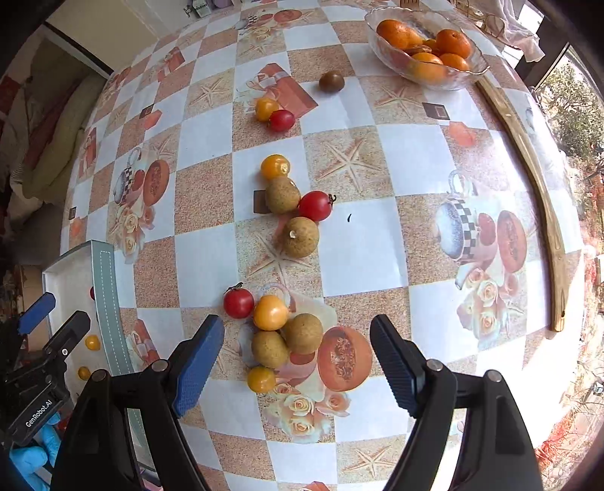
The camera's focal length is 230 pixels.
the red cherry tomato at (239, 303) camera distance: 0.157 m.
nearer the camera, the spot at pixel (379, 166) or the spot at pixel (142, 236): The spot at pixel (379, 166).
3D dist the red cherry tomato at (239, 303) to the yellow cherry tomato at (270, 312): 0.024 m.
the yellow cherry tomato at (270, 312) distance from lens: 0.151 m.
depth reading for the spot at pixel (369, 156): 0.164 m.
